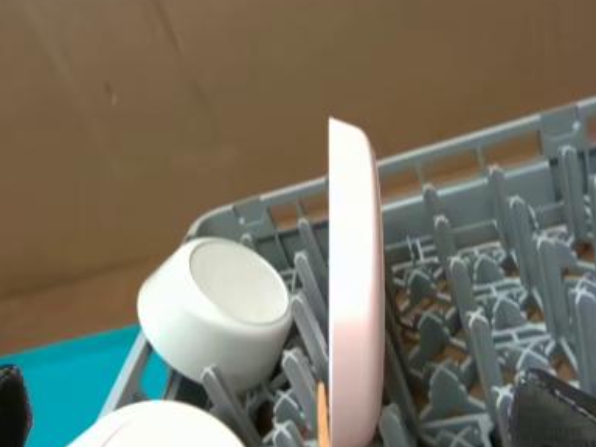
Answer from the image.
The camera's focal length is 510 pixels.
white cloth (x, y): no white cloth in this image
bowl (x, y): <218, 304>
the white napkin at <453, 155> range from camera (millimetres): can't see any white napkin
